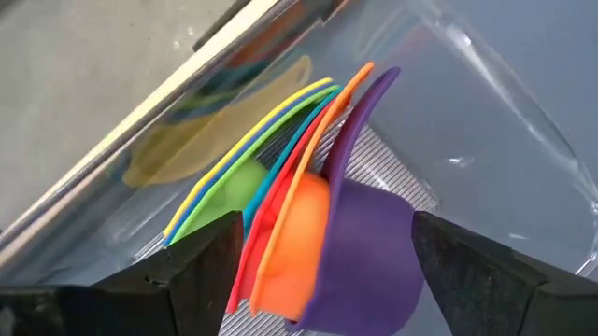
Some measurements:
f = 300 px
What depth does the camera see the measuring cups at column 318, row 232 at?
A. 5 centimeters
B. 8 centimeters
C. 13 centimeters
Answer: C.
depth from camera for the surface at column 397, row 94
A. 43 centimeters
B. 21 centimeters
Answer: B.
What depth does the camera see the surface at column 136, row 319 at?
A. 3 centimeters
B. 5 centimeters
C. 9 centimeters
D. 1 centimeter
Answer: B.
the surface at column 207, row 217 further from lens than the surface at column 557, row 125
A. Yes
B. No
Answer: B.
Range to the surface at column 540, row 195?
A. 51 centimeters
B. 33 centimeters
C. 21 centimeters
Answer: C.
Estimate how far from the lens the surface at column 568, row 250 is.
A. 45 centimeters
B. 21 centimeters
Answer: B.
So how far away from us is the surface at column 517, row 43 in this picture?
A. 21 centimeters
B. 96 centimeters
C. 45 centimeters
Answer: A.
